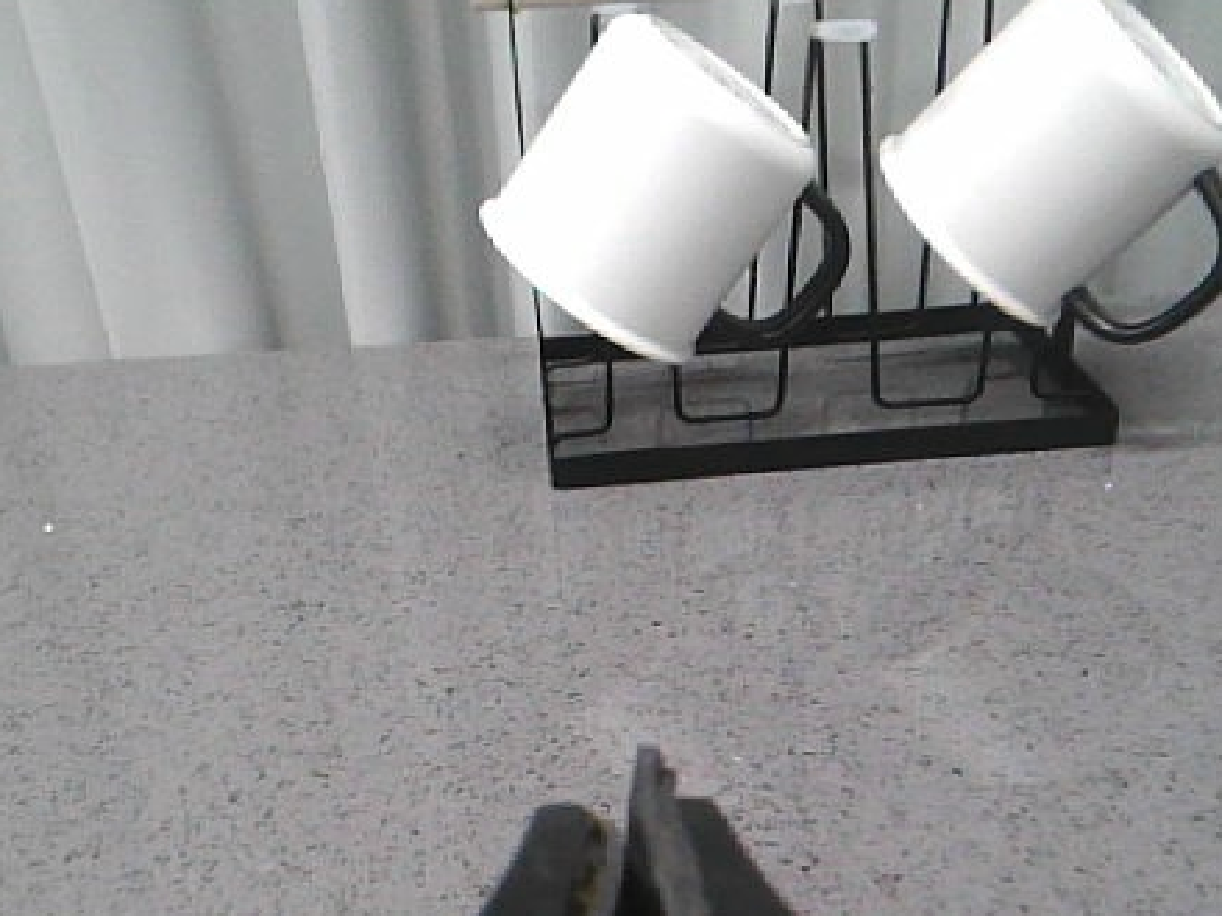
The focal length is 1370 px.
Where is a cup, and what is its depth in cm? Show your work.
Location: (1075, 126)
Edge pixels: (979, 288), (1199, 75)
Apparent span = √((1199 − 979)² + (288 − 75)²) = 306 px
Actual span ≈ 10.2 cm
Depth = focal length × actual span / apparent span = 1370 × 10.2 / 306 = 45.7 cm
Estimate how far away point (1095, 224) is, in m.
0.480
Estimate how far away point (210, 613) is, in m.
0.475
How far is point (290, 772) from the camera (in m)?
0.398
